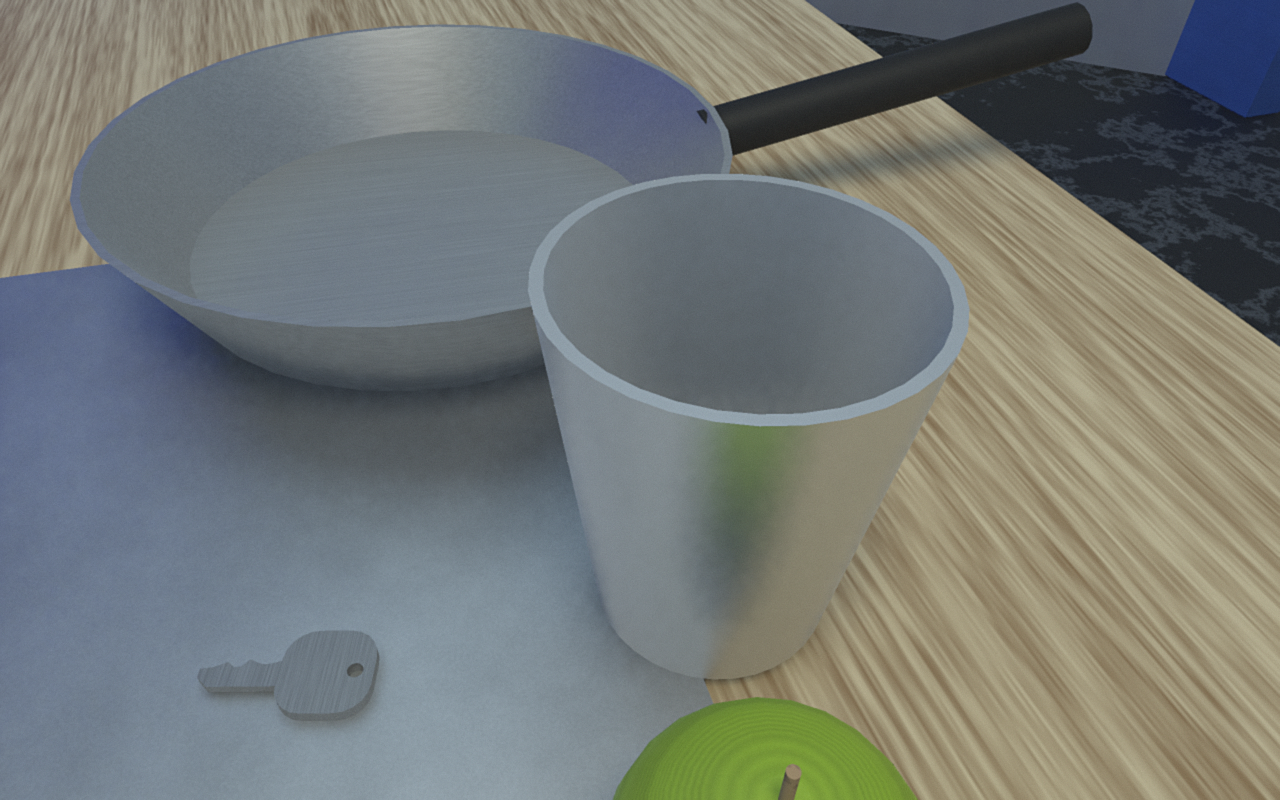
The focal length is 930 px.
The cup near (x=742, y=333) is how far from the camera?
a. 25 centimeters
b. 15 centimeters
c. 41 centimeters
-> a
please estimate depth for the point at (x=972, y=46)
a. 69 centimeters
b. 39 centimeters
-> b
Roughly how much farther back than the point at (x=676, y=779) is the pan near (x=437, y=180)?
a. 15 centimeters
b. 25 centimeters
-> b
How far away does the key near (x=308, y=676) sit from the point where this was shot?
a. 48 centimeters
b. 101 centimeters
c. 214 centimeters
d. 23 centimeters
-> d
Please estimate how far the pan near (x=437, y=180) lies from the cup near (x=742, y=333).
a. 14 centimeters
b. 22 centimeters
-> b
